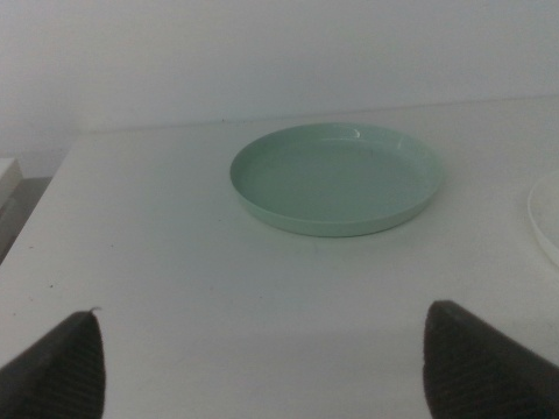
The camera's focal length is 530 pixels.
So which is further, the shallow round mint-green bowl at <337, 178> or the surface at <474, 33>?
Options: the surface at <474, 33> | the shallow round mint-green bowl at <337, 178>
the surface at <474, 33>
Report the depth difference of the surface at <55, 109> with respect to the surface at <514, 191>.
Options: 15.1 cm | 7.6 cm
15.1 cm
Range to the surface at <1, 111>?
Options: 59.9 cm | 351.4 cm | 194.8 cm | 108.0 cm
59.9 cm
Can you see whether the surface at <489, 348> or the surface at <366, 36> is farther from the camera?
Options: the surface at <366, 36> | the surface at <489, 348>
the surface at <366, 36>
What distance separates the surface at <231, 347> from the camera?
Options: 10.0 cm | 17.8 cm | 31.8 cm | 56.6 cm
31.8 cm
